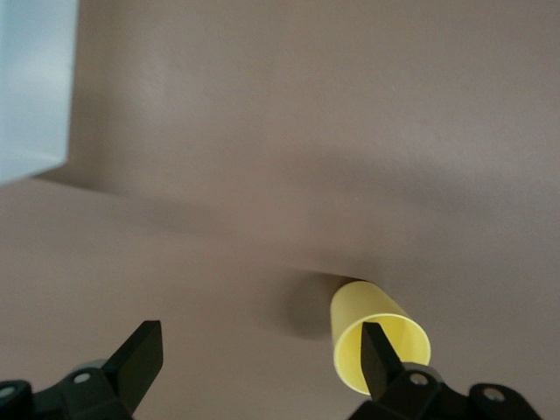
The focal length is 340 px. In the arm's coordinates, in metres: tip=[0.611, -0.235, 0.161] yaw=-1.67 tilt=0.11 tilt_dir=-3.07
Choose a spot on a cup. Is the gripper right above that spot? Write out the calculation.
Cup: pixel (359, 302)
Going straight down, the gripper lands at: (268, 244)
Offset right in the image ≈ 0.077 m
Offset up in the image ≈ -0.039 m
Image right, in the arm's axes = (cos(yaw), sin(yaw)) = (cos(-1.67), sin(-1.67)) = (-0.099, -0.995)
Image up, in the arm's axes = (-sin(yaw), cos(yaw)) = (0.995, -0.099)
Move = offset right * image right + offset up * image up = 0.077 * (-0.099, -0.995) + (-0.039) * (0.995, -0.099) = (-0.046, -0.073) m
Goal = tip + move = (0.611, -0.235) + (-0.046, -0.073) = (0.565, -0.308) m
Length of the move = sqrt((-0.046)^2 + (-0.073)^2) = 0.086 m
Lined up (within 0.02 m)? 0.086 >= 0.02, so no
